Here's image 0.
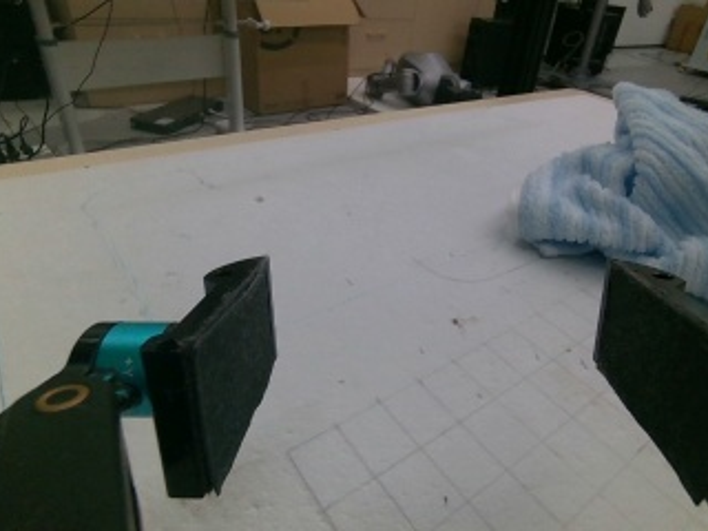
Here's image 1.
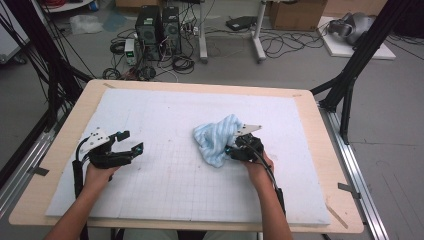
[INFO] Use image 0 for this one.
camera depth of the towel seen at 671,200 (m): 0.25
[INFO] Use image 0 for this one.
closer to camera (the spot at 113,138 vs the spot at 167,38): spot at 167,38
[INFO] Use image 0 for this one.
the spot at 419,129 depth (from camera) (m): 0.45
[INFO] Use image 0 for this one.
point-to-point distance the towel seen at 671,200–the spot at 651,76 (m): 4.09
